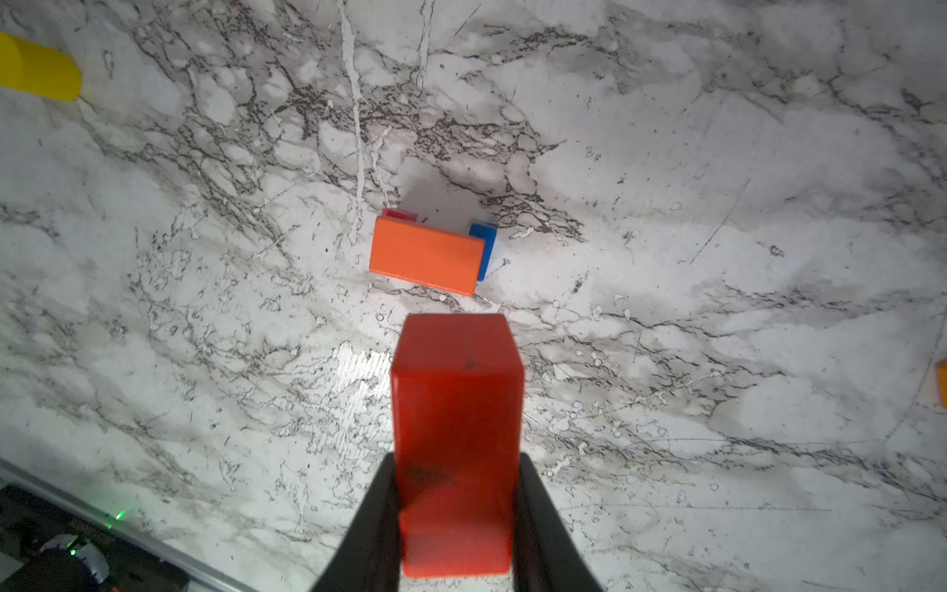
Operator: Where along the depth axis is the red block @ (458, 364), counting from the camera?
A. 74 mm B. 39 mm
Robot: A
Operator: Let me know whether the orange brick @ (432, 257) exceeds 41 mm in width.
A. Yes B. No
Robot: B
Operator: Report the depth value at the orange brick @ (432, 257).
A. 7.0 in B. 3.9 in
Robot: A
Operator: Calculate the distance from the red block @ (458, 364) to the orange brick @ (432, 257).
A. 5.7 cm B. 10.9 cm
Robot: B
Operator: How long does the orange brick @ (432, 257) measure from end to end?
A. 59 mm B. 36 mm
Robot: A
